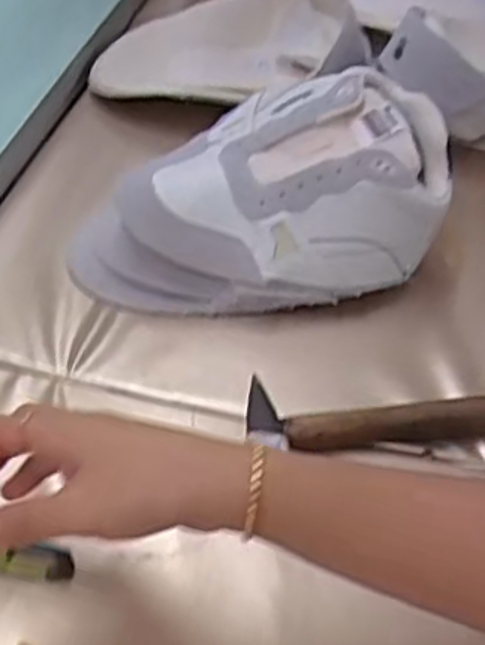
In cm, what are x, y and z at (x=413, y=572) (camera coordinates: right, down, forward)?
(7.6, 11.0, 39.7)

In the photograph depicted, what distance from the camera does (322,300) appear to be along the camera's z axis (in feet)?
2.089

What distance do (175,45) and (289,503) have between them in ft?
1.804

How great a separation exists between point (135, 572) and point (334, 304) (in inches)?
9.45

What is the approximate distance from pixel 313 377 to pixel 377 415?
0.063 meters

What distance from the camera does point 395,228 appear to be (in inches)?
24.68

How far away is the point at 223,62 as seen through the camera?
0.827 meters

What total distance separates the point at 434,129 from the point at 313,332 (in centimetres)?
17.1

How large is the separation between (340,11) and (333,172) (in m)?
0.307

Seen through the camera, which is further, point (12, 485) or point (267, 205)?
point (267, 205)

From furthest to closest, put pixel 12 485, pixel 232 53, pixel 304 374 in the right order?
pixel 232 53, pixel 304 374, pixel 12 485

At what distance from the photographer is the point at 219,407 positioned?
0.583 meters

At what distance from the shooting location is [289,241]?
621 millimetres

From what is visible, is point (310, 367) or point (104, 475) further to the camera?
point (310, 367)

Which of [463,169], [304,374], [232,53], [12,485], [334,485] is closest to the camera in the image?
[334,485]

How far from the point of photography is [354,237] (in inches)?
24.48

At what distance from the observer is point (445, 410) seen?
0.558 m

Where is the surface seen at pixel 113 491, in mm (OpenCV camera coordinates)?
(-56, 73, 384)

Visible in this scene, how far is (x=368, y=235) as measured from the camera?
2.047 feet

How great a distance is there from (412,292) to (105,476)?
1.130 ft

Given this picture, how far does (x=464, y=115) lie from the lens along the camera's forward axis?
2.485ft

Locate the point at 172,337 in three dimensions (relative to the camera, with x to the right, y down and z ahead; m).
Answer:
(-0.049, 0.011, 0.628)

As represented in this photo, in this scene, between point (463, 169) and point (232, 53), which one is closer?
point (463, 169)
